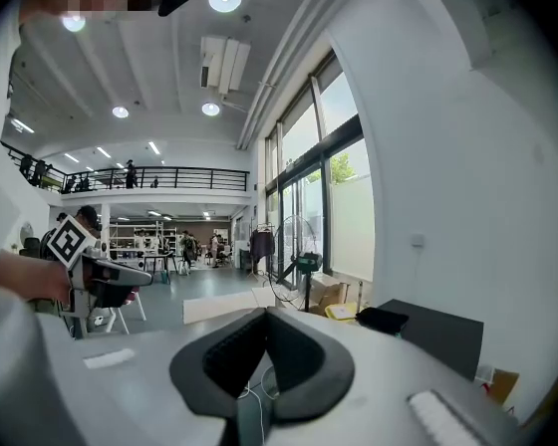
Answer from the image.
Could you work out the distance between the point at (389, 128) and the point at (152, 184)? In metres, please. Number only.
6.41
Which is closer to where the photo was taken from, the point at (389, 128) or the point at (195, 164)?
point at (389, 128)
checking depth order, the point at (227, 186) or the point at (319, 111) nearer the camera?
point at (319, 111)
